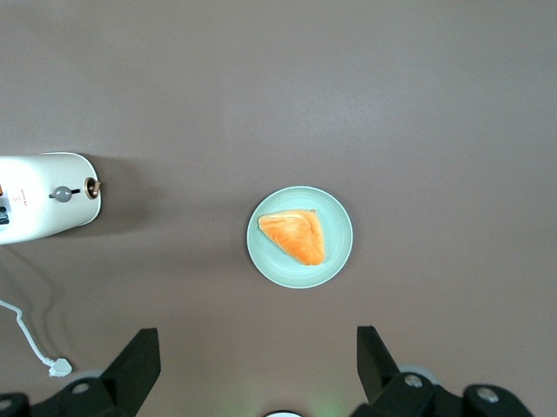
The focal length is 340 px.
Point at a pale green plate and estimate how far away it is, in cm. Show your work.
Position in the image: (281, 268)
Edge pixels: (247, 237), (352, 237)
Size in pixels = 352 − 247 = 105 px
Physical size ≈ 19.9 cm
Distance = focal length × physical size / size in pixels = 340 × 19.9 / 105 = 64.4 cm
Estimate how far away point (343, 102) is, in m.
0.615
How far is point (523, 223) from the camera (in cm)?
65.8
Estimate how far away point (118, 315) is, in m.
0.678
